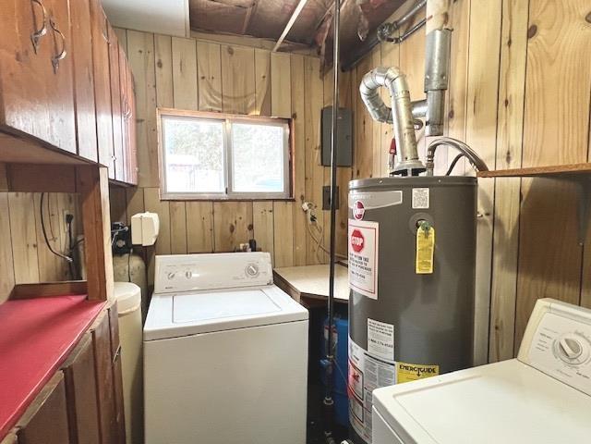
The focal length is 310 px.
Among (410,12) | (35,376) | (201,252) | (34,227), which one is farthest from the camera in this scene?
(201,252)

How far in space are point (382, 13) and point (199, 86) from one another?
1283 millimetres

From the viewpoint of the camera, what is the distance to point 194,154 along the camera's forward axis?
2289mm

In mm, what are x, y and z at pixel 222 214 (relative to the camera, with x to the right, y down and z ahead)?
(-542, -58, 2291)

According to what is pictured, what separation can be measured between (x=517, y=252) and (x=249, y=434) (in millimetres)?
1377

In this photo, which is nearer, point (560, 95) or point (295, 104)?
point (560, 95)

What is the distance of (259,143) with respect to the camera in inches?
96.1

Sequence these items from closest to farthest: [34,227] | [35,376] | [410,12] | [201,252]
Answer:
[35,376], [34,227], [410,12], [201,252]

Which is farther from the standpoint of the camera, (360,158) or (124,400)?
(360,158)

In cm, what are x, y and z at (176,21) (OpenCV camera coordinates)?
(-74, -125, 193)

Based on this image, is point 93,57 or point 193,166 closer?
point 93,57

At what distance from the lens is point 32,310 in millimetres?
1099

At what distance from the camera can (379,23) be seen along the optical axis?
77.4 inches

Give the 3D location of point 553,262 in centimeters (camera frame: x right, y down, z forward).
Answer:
(87, 14, 104)

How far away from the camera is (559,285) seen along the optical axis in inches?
40.5

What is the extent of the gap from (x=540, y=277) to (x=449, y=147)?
704 mm

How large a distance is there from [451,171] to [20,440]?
1606mm

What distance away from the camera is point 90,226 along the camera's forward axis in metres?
1.22

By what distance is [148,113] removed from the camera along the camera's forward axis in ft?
6.91

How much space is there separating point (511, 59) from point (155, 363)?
185 cm

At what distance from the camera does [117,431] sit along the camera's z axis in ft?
4.12

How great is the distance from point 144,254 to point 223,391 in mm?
1156

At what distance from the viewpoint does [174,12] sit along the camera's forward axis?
1836 millimetres
